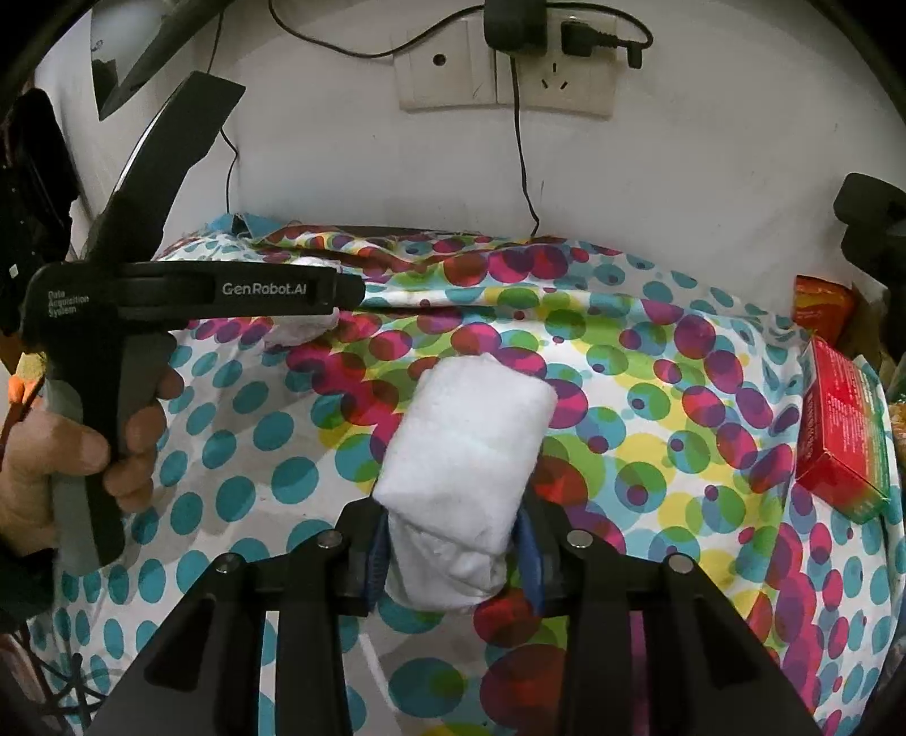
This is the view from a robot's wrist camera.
Q: Not the length, the width: how wide is the white cloth @ (460, 456) in centimeters?
A: 4.1 cm.
Q: Please identify which of the spotted cloth @ (668, 445) and the white cloth @ (460, 456) is nearest the camera.
A: The white cloth.
